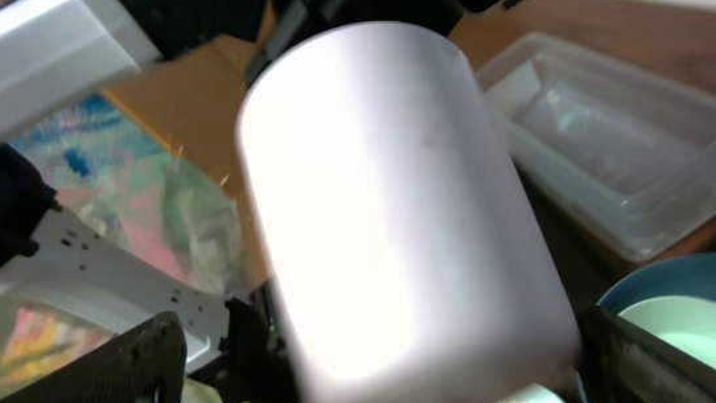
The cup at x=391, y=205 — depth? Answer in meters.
0.088 m
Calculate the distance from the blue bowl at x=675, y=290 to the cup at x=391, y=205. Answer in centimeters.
37.7 cm
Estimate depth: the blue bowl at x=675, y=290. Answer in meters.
0.350 m
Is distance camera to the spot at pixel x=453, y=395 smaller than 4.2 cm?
No
